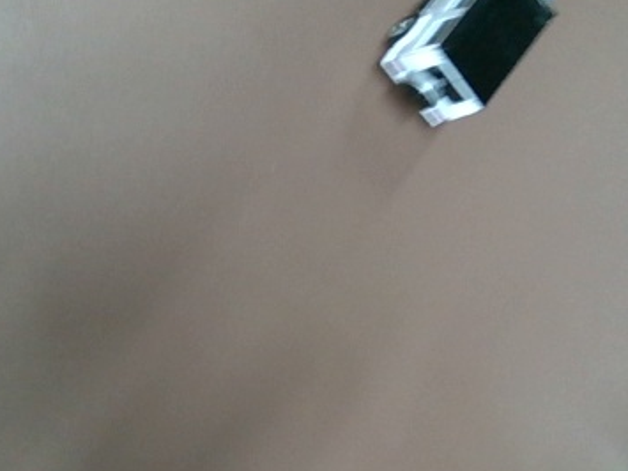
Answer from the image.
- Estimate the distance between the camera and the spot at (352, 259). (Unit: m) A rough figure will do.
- roughly 0.39 meters
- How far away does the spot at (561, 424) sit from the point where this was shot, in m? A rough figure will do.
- roughly 0.47 meters
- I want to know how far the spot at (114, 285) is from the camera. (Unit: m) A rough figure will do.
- roughly 0.33 meters
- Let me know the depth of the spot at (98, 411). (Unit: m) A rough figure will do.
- roughly 0.33 meters
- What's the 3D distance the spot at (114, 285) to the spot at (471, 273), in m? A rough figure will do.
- roughly 0.22 meters
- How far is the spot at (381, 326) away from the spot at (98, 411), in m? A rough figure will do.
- roughly 0.16 meters
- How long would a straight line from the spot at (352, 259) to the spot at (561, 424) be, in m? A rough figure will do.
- roughly 0.22 meters
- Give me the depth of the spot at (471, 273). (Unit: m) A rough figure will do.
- roughly 0.42 meters
